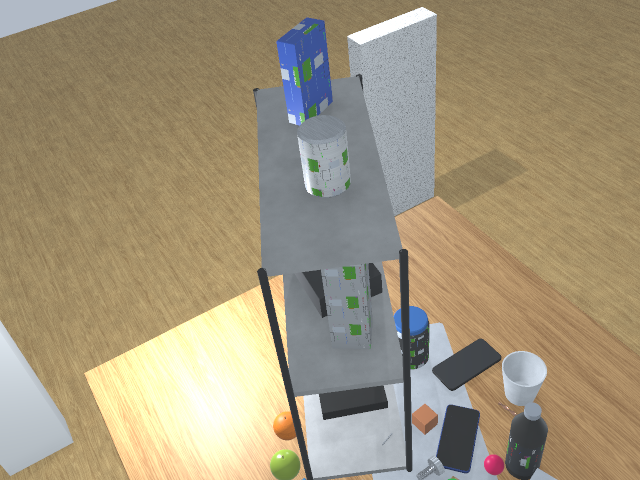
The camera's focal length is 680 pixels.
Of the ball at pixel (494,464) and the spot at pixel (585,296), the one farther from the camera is the spot at pixel (585,296).
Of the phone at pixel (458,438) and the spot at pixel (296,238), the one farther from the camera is the phone at pixel (458,438).
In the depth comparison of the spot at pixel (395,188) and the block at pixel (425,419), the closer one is the block at pixel (425,419).
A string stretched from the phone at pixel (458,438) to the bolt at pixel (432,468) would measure 0.1 metres.
